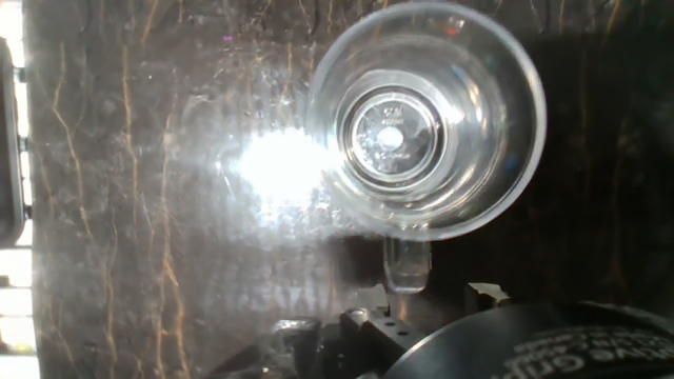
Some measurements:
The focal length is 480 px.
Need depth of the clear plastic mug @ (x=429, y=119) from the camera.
approximately 31 cm
